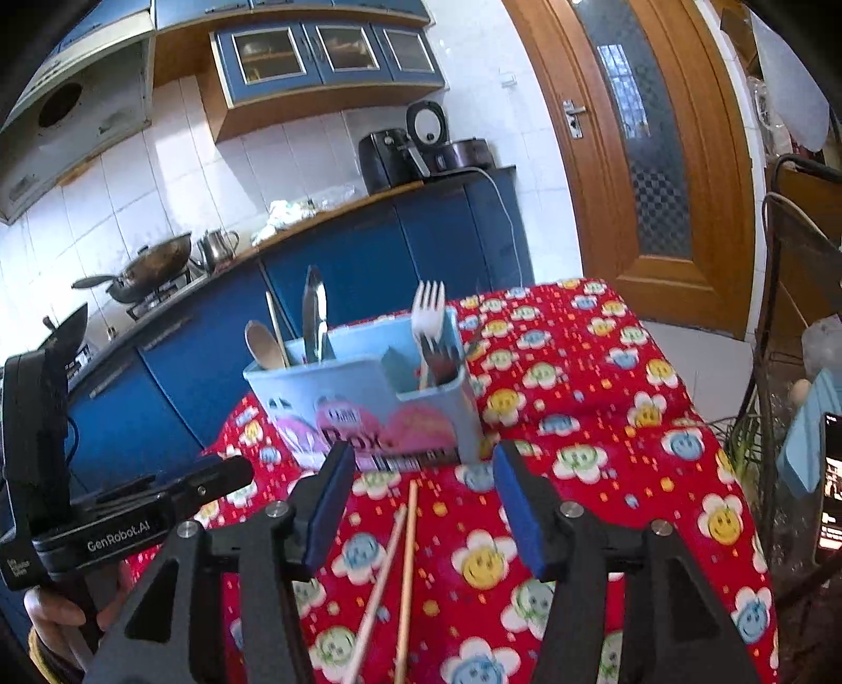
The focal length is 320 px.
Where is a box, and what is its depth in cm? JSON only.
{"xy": [363, 398], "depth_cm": 23.0}
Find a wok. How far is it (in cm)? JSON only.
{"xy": [156, 264], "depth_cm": 62.1}
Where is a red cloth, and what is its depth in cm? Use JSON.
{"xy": [571, 378], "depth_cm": 28.3}
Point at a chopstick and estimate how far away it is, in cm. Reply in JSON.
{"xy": [367, 625], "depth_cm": 14.4}
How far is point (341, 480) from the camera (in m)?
0.101
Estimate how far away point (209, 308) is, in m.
0.639
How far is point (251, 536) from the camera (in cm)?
6.4
